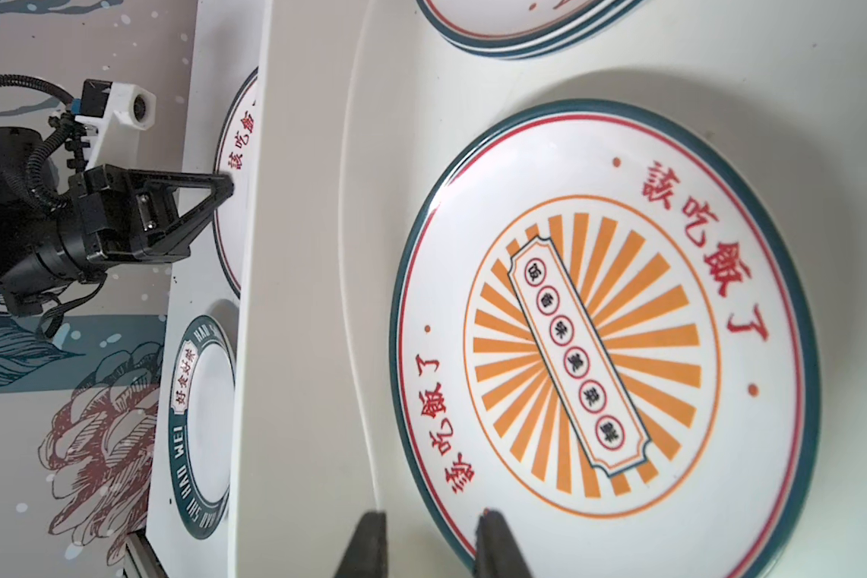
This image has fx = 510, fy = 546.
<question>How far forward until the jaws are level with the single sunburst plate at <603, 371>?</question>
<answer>about 8.3 centimeters</answer>
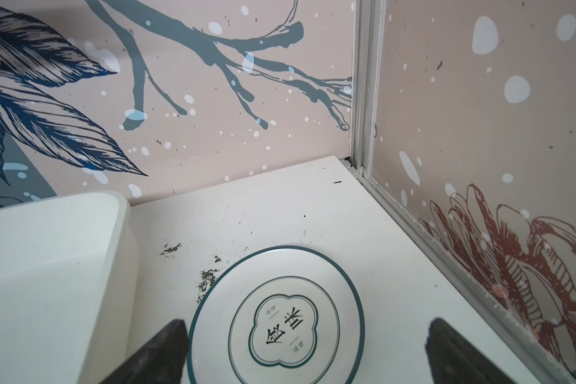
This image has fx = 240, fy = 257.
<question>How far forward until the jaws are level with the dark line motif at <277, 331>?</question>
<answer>about 10.9 centimeters</answer>
